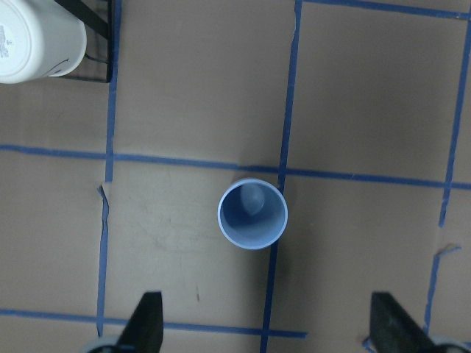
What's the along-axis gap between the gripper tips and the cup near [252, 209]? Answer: 32.7cm
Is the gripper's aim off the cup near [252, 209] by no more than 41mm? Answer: Yes
